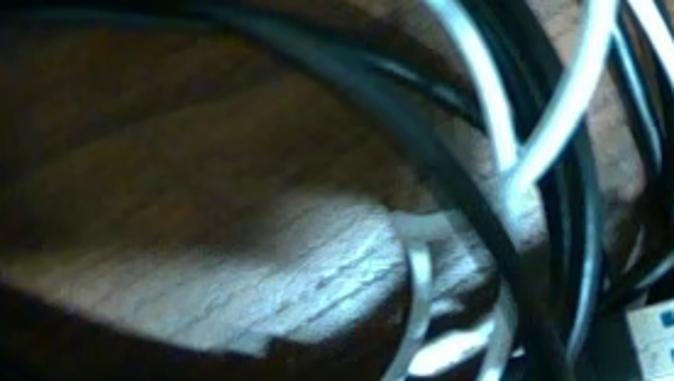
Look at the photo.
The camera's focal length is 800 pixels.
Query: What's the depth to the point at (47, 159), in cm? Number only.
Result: 11.8
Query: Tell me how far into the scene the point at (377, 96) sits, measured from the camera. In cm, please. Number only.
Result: 10.6
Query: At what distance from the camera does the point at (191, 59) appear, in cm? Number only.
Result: 11.7
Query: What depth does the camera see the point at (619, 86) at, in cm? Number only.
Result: 12.5
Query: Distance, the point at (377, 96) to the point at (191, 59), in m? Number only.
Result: 0.028
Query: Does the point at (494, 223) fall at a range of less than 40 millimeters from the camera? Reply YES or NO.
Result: NO
